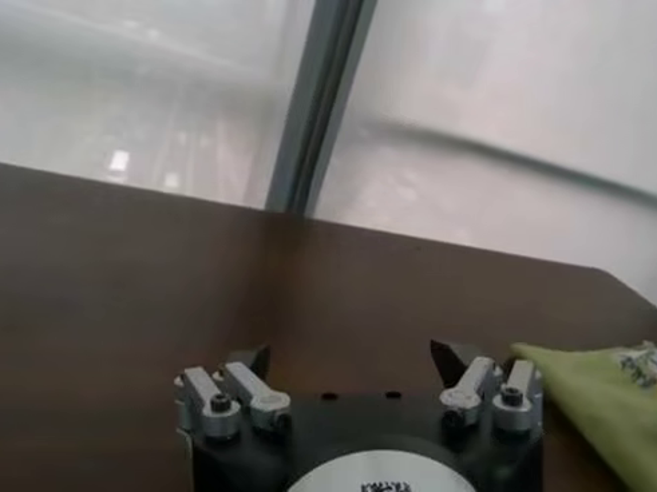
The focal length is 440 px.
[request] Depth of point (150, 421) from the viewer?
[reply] About 308 mm from the camera.
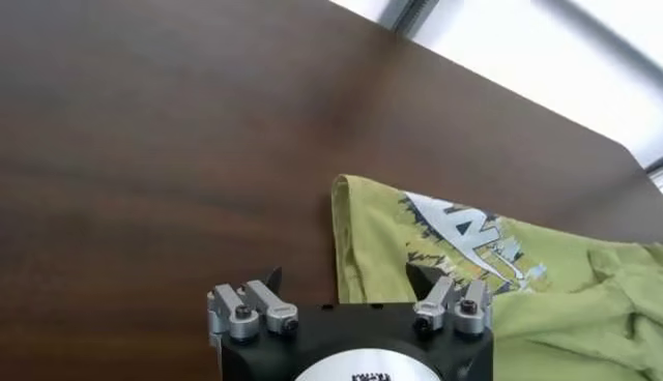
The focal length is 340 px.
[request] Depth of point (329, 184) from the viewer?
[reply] About 331 mm from the camera.
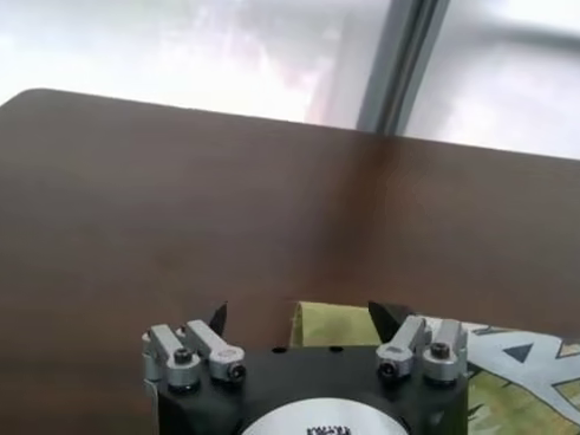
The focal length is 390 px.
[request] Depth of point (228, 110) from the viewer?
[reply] About 705 mm from the camera.
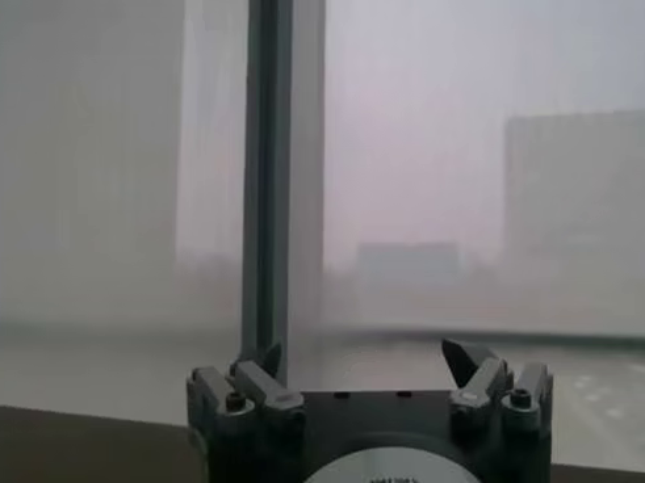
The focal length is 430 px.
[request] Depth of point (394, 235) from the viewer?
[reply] About 858 mm from the camera.
